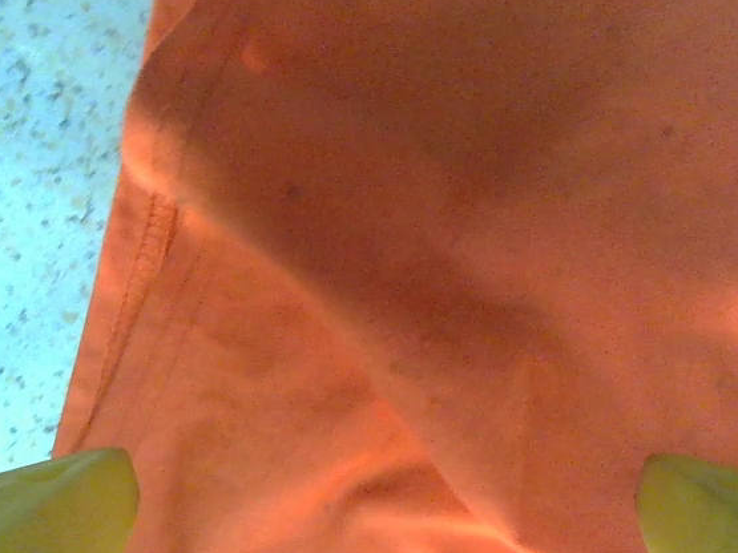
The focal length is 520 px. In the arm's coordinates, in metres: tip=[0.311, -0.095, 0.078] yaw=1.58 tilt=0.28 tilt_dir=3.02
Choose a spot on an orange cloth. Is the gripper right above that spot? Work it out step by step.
Orange cloth: pixel (474, 265)
Where the gripper would land: (378, 366)
Error right in the image ≈ 0.028 m
Error up in the image ≈ 0.030 m
Image right, in the arm's axes = (cos(yaw), sin(yaw)) = (cos(1.58), sin(1.58)) = (-0.009, 1.000)
Image up, in the arm's axes = (-sin(yaw), cos(yaw)) = (-1.000, -0.009)
Move = error right × image right + error up × image up = 0.028 × (-0.009, 1.000) + 0.030 × (-1.000, -0.009) = (-0.030, 0.028) m
Goal = tip + move = (0.311, -0.095) + (-0.030, 0.028) = (0.281, -0.067) m
Length of the move = √((-0.030)² + 0.028²) = 0.041 m
Lined up (within 0.02 m)? 0.041 ≥ 0.02, so no
